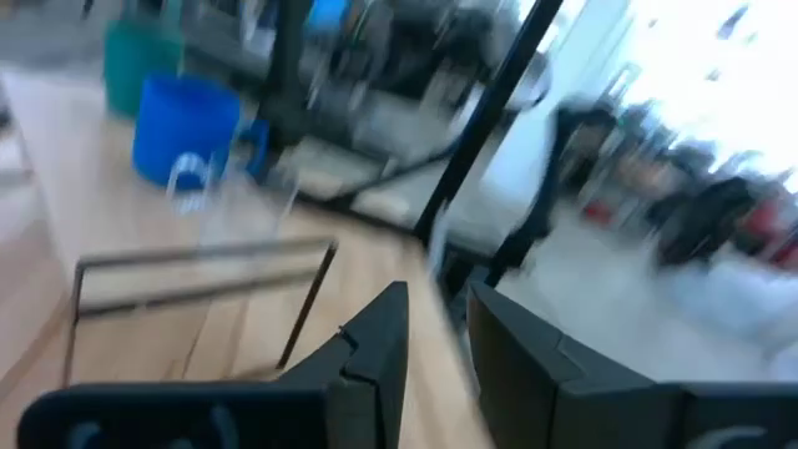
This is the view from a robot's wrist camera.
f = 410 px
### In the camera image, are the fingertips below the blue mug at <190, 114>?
yes

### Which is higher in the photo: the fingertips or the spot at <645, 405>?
the fingertips

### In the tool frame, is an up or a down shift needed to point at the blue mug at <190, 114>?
up

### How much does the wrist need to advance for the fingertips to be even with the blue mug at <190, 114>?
301 millimeters

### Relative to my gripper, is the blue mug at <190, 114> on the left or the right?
left

